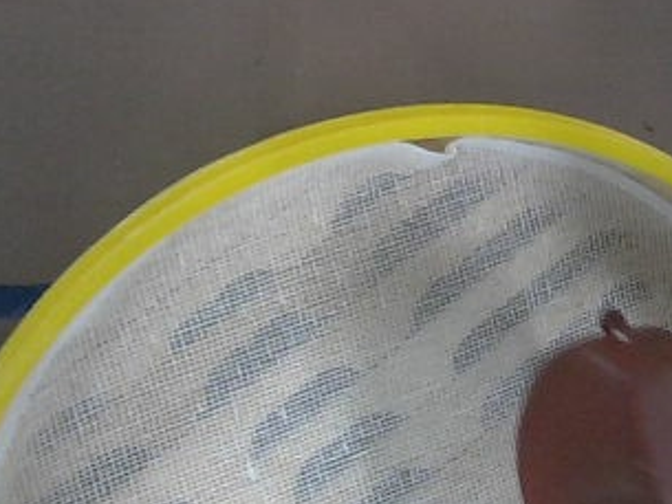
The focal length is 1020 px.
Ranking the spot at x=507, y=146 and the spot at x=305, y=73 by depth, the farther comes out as the spot at x=305, y=73.
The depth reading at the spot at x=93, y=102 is 32.4 cm.
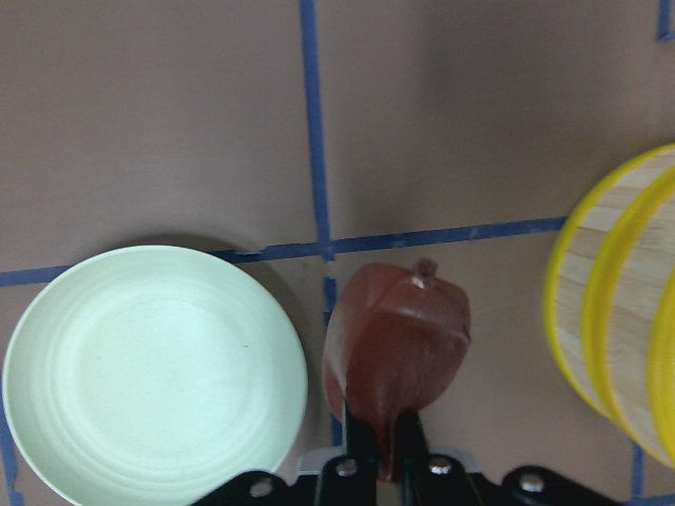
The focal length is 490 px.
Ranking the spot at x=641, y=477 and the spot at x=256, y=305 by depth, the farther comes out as the spot at x=641, y=477.
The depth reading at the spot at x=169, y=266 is 33.5 cm.
